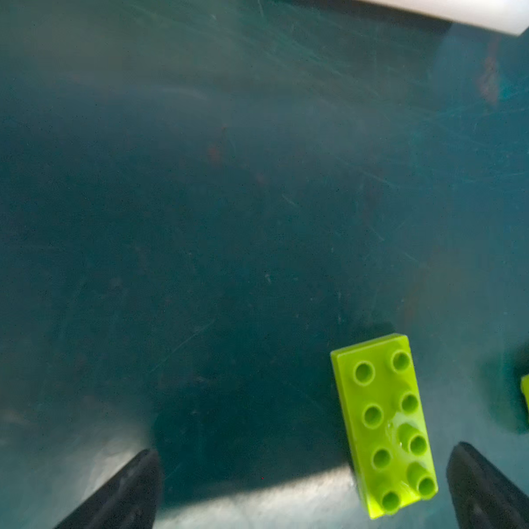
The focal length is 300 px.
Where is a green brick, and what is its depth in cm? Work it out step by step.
Location: (372, 366)
Edge pixels: (347, 433), (423, 417)
Apparent size = sqrt((423 - 347)^2 + (433 - 417)^2) = 78 px
Real size ≈ 3.1 cm
Distance from the camera = focal length * real size / apparent size = 300 * 3.1 / 78 = 11.9 cm
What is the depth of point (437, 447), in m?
0.134
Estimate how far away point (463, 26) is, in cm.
14.2
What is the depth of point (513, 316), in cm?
14.4
